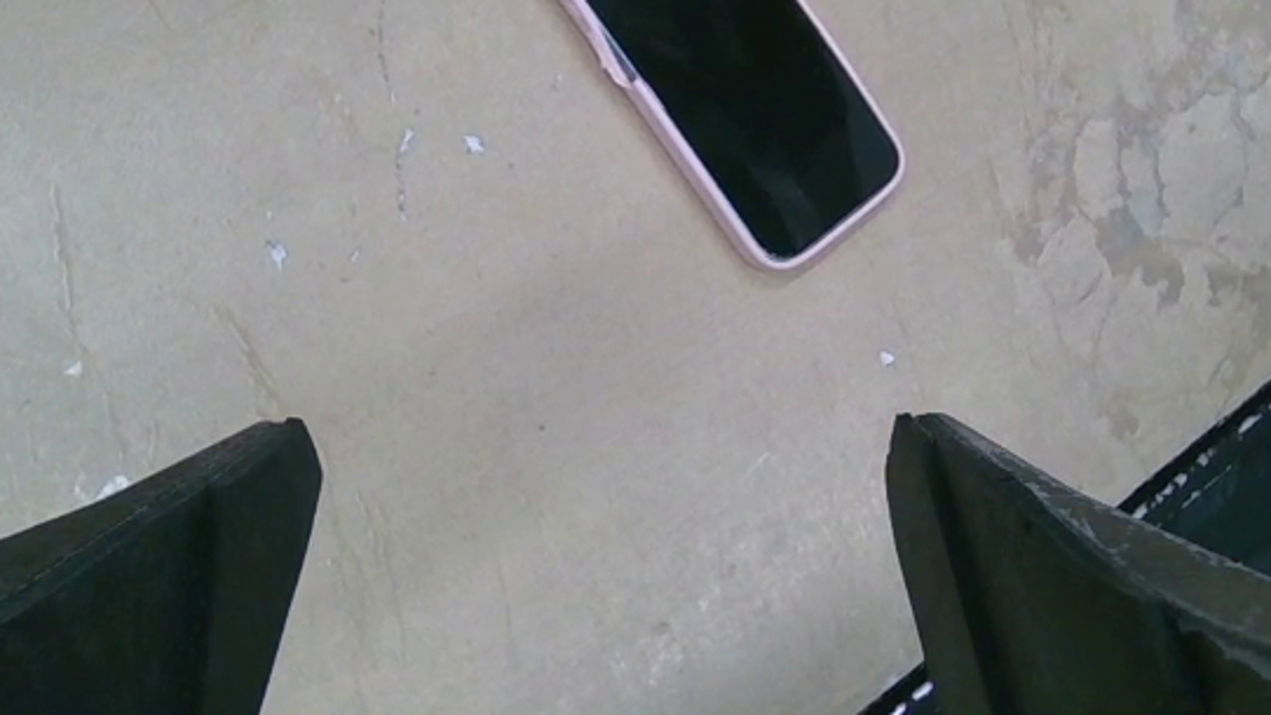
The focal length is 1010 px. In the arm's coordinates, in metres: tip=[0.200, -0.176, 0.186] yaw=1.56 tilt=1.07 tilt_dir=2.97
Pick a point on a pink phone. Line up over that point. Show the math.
Pink phone: pixel (721, 57)
Going straight down, the gripper lands at: (464, 464)
Offset right in the image ≈ 0.081 m
Offset up in the image ≈ 0.140 m
Image right, in the arm's axes = (cos(yaw), sin(yaw)) = (cos(1.56), sin(1.56)) = (0.011, 1.000)
Image up, in the arm's axes = (-sin(yaw), cos(yaw)) = (-1.000, 0.011)
Move = offset right × image right + offset up × image up = 0.081 × (0.011, 1.000) + 0.140 × (-1.000, 0.011) = (-0.139, 0.083) m
Goal = tip + move = (0.200, -0.176) + (-0.139, 0.083) = (0.061, -0.093) m
Distance to move = √((-0.139)² + 0.083²) = 0.162 m
Already lined up (within 0.02 m)? 0.162 ≥ 0.02, so no
